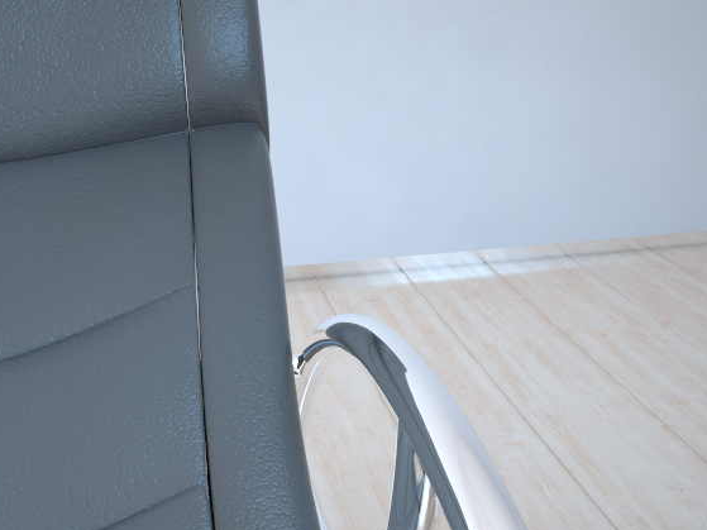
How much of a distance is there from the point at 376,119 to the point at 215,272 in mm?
2157

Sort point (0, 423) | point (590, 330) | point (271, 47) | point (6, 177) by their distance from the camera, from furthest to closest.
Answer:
point (271, 47)
point (590, 330)
point (6, 177)
point (0, 423)

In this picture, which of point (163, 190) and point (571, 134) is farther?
point (571, 134)

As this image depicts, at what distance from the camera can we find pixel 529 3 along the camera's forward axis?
3.08 m

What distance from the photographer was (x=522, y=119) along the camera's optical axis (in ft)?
10.4

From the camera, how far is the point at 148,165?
1108 millimetres

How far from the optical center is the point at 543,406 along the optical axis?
2.25 metres

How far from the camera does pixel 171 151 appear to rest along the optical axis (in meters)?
1.13

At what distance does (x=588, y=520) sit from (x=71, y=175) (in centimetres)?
108

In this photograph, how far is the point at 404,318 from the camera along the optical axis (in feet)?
9.21

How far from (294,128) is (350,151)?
169mm

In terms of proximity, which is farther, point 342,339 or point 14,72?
point 14,72

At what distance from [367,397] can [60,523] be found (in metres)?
1.51

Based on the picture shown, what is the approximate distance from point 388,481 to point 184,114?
100 centimetres

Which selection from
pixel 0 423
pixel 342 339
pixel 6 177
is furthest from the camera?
pixel 6 177

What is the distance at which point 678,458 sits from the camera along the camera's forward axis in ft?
6.57

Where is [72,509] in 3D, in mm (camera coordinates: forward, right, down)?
(841, -214, 185)

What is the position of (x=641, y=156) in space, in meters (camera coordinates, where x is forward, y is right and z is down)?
(3.26, 0.83, -0.31)

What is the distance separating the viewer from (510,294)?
2968 millimetres

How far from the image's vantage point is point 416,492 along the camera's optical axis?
2.09 feet

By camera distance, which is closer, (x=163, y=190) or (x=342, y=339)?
(x=342, y=339)

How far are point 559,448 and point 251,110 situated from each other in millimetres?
1143

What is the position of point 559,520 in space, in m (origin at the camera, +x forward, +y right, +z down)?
(1.80, 0.34, 0.42)
